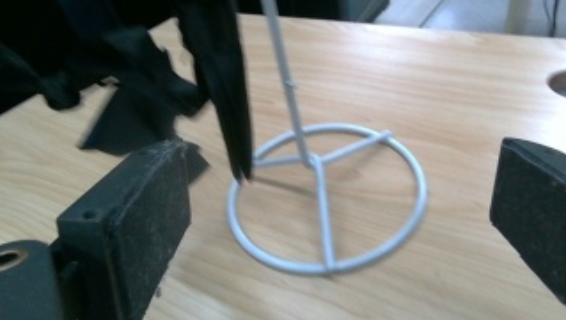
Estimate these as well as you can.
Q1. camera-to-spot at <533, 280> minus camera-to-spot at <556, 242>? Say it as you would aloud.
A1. five inches

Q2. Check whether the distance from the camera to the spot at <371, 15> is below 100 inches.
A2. yes

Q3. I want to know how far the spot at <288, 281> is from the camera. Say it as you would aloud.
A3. nine inches

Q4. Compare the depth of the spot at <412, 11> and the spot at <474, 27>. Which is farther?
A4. the spot at <412, 11>

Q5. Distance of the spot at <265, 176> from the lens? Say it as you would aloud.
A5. eleven inches

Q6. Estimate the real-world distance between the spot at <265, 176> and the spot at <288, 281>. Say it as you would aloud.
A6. four inches

